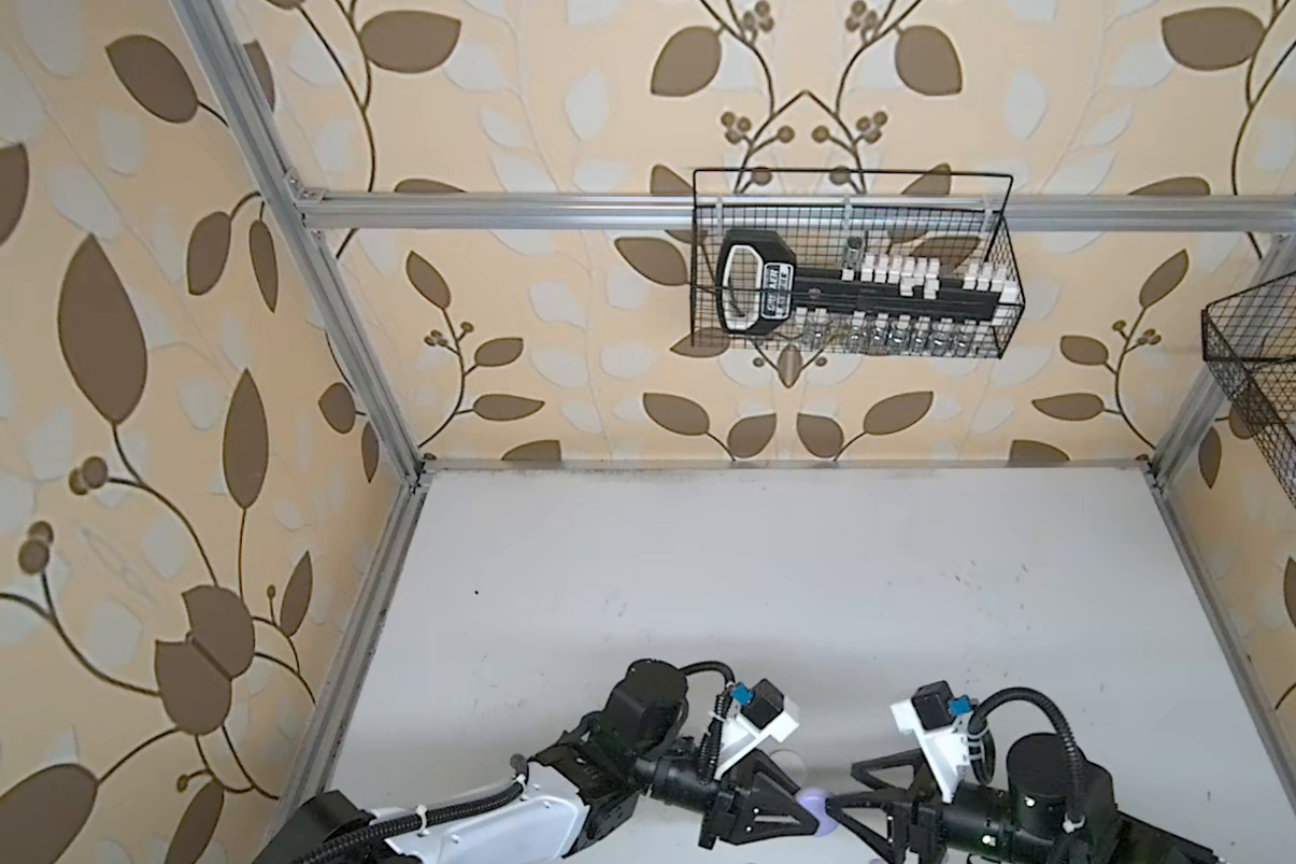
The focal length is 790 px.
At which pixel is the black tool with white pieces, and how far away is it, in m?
(763, 284), 0.847 m
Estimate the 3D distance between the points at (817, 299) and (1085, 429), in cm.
56.6
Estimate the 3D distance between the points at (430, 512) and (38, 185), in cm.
62.7
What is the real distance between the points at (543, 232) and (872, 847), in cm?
78.9
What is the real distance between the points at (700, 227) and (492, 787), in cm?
67.2
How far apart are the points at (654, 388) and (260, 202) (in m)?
0.519
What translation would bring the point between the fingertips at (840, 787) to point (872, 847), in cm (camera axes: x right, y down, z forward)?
2.0, 3.4, -5.6
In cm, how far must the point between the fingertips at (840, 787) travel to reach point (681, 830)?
14.9
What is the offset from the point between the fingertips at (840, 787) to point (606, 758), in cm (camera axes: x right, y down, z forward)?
-20.8, -3.7, -3.9
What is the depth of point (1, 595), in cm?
59.0
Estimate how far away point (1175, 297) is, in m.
1.030
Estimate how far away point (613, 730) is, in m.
0.674
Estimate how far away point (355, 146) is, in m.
0.896
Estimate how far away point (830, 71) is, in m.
0.831
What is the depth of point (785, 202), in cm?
91.5
